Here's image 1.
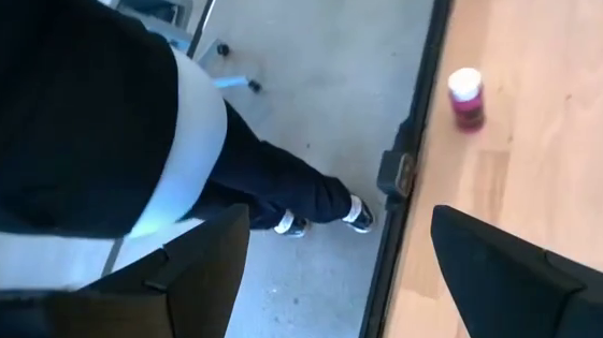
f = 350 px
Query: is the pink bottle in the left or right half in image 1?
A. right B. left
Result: A
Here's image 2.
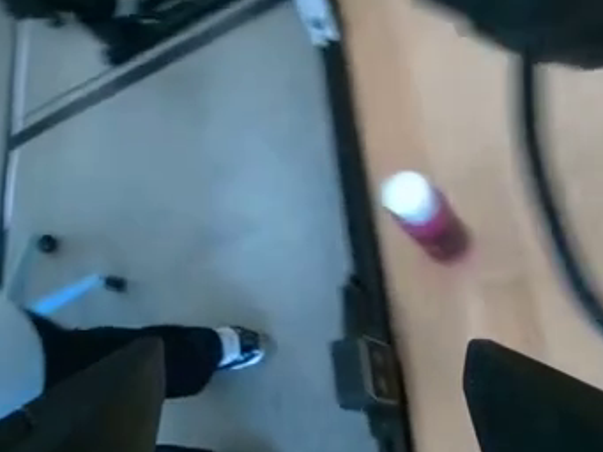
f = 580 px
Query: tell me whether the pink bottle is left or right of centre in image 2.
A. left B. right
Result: B
